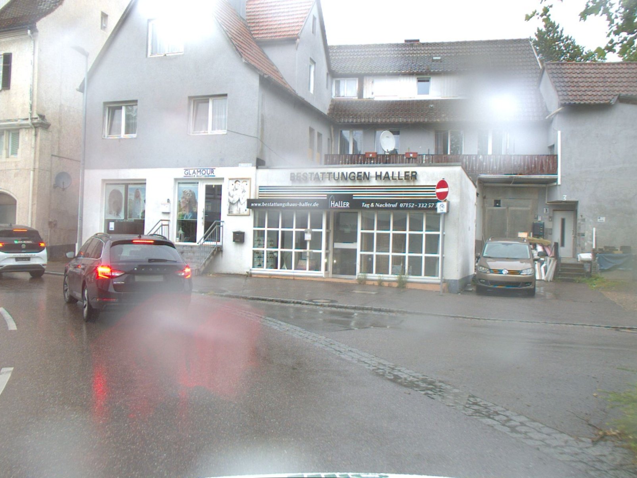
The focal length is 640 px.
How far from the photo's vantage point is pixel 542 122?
98.0ft

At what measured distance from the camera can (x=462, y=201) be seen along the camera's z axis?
67.2 ft

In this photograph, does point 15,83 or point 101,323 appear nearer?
point 101,323

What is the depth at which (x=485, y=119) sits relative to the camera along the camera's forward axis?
30.0m

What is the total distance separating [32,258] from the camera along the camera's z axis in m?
18.6

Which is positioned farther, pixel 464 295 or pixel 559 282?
pixel 559 282

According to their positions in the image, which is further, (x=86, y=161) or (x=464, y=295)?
(x=86, y=161)

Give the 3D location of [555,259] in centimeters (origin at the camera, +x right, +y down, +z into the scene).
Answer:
(1030, 85, 2822)

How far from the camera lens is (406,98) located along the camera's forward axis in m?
31.9

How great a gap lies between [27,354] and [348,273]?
56.3 feet

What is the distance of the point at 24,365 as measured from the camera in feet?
24.8

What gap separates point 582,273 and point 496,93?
9.60m

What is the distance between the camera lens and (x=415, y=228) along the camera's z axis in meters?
21.0

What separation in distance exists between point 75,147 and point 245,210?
419 inches

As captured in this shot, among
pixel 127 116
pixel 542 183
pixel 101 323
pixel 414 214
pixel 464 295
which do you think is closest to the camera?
pixel 101 323

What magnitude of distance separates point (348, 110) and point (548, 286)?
13.2 meters

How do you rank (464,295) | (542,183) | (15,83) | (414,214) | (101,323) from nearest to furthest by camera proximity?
(101,323)
(464,295)
(414,214)
(15,83)
(542,183)

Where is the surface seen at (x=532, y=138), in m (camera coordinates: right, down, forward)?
(9.94, -4.45, 30.03)

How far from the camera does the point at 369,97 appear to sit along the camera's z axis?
32.2 meters

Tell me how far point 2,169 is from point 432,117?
19.4 meters

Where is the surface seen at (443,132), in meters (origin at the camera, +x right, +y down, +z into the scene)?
(6.55, -5.30, 33.84)

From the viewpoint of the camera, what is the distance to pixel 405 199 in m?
21.4

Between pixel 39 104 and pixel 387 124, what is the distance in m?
15.7
